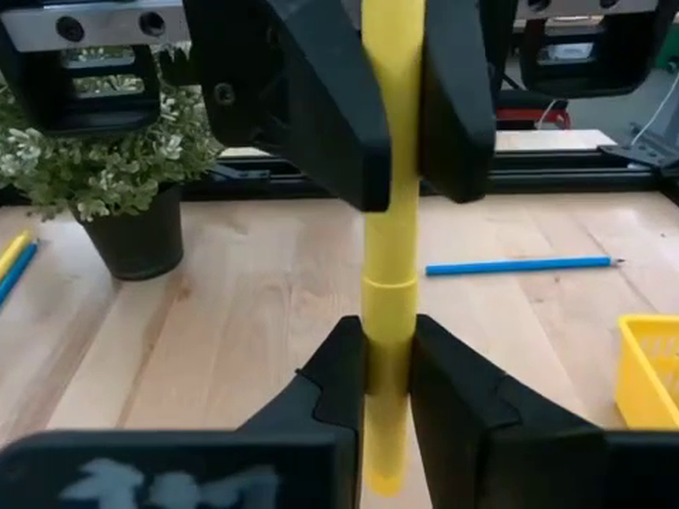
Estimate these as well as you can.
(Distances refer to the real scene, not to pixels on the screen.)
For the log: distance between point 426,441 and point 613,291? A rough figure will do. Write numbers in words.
thirty-five centimetres
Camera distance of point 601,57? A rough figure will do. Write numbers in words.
fifteen centimetres
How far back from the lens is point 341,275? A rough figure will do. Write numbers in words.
thirty-nine centimetres
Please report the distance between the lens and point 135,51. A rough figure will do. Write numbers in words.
thirteen centimetres
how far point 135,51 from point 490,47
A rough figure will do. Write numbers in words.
ten centimetres
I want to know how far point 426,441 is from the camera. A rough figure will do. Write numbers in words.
eight centimetres
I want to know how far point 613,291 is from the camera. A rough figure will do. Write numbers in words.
thirty-seven centimetres
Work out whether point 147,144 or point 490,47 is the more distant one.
point 147,144
